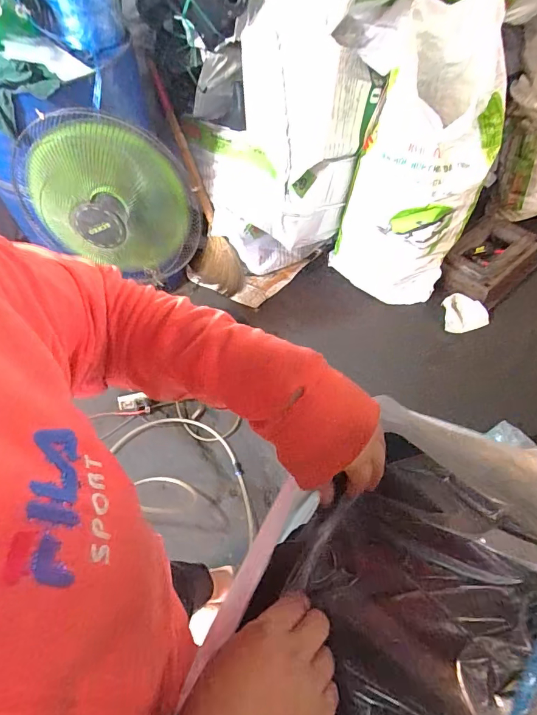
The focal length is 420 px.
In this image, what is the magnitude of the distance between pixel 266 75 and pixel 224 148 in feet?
1.037

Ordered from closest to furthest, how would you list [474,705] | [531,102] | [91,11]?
[474,705], [91,11], [531,102]

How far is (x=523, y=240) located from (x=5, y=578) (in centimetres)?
202.7

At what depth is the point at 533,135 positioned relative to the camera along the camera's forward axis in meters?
1.745

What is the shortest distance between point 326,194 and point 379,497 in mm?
1279

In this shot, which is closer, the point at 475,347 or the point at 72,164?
the point at 72,164

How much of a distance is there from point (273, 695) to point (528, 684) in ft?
0.486

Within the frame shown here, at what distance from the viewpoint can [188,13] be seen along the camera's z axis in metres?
1.308

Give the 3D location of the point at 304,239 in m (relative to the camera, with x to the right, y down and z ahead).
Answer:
(0.142, -0.458, 1.586)

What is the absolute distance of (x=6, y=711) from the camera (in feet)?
0.509

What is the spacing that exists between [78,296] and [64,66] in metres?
1.225

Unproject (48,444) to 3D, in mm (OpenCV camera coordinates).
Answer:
(-111, 44, 217)

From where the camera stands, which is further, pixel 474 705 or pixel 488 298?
pixel 488 298

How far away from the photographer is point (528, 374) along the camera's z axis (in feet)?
4.706

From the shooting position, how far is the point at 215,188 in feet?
5.584

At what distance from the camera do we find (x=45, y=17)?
3.989 ft

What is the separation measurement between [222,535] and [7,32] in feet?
4.980

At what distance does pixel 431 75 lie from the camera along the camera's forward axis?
1321 millimetres

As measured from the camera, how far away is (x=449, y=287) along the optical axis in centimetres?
162.0

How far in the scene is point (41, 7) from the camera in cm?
119.8

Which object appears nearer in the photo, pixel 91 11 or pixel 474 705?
pixel 474 705

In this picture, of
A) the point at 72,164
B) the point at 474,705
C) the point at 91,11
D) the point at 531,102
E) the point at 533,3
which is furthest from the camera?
the point at 531,102

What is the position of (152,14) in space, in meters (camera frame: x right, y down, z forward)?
(-0.381, -1.128, 1.331)
